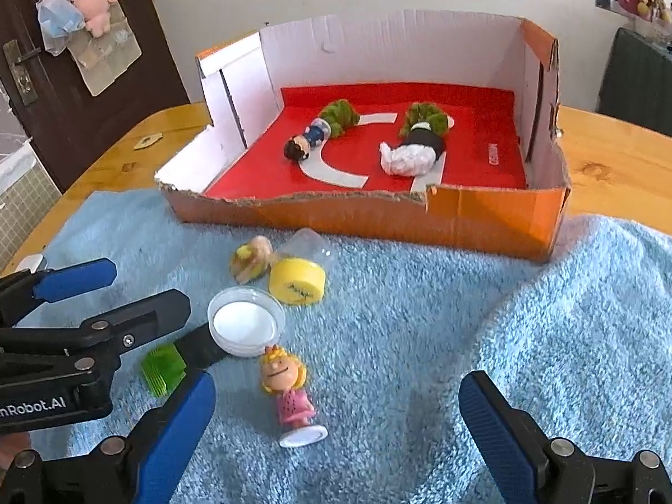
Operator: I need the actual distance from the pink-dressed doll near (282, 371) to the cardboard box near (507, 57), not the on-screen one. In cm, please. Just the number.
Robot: 32
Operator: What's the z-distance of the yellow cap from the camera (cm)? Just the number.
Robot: 17
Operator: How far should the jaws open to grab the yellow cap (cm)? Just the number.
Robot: 3
